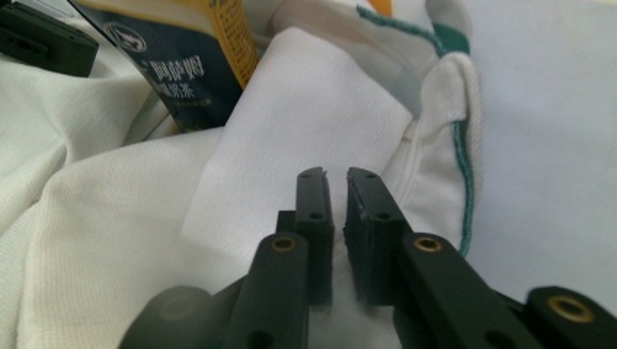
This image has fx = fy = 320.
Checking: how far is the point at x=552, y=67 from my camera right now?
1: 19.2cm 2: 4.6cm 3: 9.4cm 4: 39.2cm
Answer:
1: 19.2cm
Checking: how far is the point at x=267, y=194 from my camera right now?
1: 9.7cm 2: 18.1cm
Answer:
1: 9.7cm
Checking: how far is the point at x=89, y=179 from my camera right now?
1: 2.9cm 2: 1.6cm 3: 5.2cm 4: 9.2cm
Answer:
4: 9.2cm
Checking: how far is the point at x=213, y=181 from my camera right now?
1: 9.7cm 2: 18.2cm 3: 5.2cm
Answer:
1: 9.7cm
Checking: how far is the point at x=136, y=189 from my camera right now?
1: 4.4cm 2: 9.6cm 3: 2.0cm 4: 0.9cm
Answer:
2: 9.6cm
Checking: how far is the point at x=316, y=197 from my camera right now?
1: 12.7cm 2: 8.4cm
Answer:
2: 8.4cm
